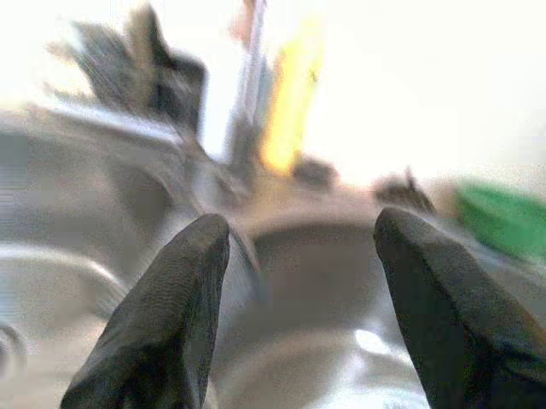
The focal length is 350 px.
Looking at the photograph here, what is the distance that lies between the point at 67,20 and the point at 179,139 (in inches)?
7.17

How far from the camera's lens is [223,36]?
1.376ft

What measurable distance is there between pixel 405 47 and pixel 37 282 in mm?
508

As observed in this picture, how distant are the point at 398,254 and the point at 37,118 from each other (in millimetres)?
465

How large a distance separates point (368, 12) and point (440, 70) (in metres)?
0.109

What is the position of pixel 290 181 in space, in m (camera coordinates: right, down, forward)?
(0.021, -0.021, 0.416)

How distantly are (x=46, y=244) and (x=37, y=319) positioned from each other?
0.097 metres

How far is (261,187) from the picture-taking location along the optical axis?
383mm

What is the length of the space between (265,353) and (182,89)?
0.301m

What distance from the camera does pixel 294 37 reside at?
1.228 ft

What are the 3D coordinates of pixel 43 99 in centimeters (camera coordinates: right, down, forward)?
(-27.4, -11.9, 40.8)

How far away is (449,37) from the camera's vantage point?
0.395 m

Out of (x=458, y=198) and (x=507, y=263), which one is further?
(x=458, y=198)

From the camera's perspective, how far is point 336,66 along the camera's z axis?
0.416 m

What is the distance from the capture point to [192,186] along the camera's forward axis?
348 millimetres

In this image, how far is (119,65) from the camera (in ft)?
1.264

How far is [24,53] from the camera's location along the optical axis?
0.460 meters

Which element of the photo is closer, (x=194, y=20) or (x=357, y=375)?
(x=357, y=375)

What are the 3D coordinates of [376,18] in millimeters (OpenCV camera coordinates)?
(119, -208, 395)

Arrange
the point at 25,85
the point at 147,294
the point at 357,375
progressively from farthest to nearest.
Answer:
the point at 25,85 → the point at 357,375 → the point at 147,294

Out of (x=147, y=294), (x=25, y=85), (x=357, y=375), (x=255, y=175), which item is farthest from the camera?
(x=25, y=85)

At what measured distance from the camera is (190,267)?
2.69 inches

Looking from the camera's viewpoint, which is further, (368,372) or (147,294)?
(368,372)
